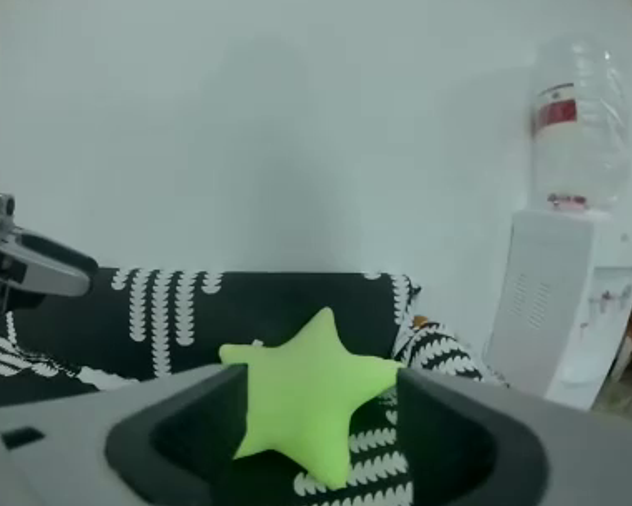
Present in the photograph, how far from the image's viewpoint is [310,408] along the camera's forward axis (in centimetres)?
38.2

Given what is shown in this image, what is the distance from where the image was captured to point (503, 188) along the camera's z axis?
2.034 ft

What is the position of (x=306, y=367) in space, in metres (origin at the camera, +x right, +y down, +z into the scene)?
(-0.017, 0.207, 0.438)

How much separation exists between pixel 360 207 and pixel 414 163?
0.605 ft

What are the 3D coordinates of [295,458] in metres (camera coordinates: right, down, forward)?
(-0.036, 0.344, 0.356)

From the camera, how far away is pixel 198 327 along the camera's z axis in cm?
55.5

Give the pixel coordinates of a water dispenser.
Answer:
(582, 265)

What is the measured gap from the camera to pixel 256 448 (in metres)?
0.370

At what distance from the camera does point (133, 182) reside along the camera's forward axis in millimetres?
576

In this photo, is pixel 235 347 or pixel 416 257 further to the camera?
pixel 416 257

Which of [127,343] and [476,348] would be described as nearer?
[127,343]

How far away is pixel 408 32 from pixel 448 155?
0.360 metres

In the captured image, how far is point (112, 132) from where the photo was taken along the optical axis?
54.5cm

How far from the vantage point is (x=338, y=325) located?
1.872 feet

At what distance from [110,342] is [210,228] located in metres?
0.413

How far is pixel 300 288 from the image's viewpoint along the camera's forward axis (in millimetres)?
591

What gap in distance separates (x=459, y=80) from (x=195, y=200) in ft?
2.559

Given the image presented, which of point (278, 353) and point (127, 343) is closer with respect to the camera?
point (278, 353)
